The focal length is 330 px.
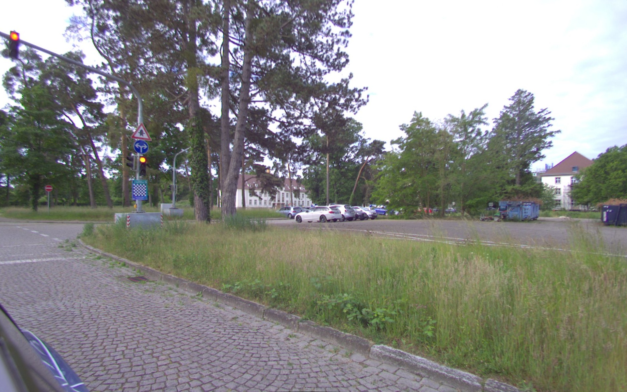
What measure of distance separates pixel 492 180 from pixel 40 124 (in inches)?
1900

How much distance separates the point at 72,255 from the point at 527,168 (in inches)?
3587

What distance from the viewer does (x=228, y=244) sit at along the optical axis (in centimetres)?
931

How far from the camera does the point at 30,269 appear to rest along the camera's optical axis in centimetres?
746

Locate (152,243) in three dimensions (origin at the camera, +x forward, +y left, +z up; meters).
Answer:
(9.67, 4.63, -1.41)

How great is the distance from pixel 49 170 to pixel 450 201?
132ft

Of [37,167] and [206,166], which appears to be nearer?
[206,166]

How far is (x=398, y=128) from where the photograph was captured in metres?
32.8

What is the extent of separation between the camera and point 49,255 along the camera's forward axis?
9759mm

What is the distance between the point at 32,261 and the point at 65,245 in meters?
4.04

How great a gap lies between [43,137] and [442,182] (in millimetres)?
39276

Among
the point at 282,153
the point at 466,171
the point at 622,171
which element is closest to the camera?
the point at 282,153

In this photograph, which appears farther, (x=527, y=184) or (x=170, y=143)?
(x=527, y=184)

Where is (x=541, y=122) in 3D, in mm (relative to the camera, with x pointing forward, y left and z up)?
(76640, -54889, 16627)

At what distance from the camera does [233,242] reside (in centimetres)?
1010

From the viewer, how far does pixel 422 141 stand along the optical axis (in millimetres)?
31752

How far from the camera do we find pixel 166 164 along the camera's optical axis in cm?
4678

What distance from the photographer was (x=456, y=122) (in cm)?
3011

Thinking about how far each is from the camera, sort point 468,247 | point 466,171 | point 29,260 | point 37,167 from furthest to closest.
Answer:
point 37,167, point 466,171, point 29,260, point 468,247

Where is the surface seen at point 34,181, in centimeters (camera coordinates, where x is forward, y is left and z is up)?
(3497, 2943, 140)

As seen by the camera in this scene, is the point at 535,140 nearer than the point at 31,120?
No

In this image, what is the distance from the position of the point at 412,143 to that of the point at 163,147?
31.4 m

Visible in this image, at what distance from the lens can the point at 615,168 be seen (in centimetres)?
5795
